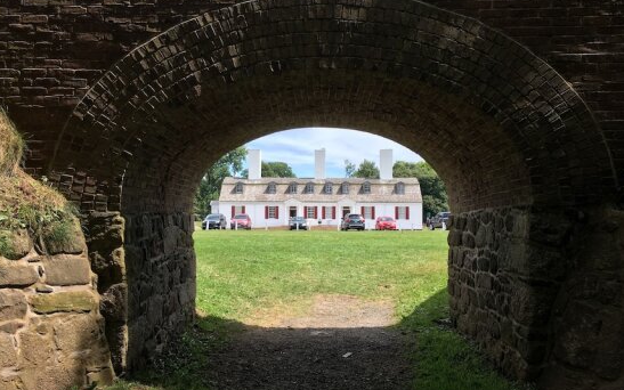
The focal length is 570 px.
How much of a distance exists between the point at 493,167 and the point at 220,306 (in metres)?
6.29

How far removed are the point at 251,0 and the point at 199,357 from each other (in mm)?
4430

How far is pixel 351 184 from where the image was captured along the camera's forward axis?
54856 mm

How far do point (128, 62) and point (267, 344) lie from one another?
182 inches

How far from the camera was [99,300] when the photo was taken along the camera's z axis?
5.56m

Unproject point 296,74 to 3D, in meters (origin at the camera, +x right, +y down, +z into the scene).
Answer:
(-0.17, -1.24, 5.87)

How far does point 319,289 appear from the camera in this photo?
1379 centimetres

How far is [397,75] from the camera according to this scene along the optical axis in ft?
18.6

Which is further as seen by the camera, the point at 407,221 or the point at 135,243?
the point at 407,221

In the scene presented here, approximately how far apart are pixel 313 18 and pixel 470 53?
5.14 ft

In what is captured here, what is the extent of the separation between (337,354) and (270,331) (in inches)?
72.9

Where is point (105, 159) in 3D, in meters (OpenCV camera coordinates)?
(-2.07, -0.36, 5.63)

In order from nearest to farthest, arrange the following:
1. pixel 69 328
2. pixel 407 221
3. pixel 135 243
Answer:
1. pixel 69 328
2. pixel 135 243
3. pixel 407 221

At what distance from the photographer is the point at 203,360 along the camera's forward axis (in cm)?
717

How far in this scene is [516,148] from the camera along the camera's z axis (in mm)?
5731

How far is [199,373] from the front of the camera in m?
6.63

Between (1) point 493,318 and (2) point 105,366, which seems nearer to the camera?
(2) point 105,366

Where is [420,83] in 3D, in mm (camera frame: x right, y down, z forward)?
(1087, -1117, 5761)

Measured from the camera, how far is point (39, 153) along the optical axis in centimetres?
563

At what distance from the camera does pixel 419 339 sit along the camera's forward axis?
327 inches

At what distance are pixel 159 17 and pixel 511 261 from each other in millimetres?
4471

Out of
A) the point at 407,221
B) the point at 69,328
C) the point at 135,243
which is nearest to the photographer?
the point at 69,328
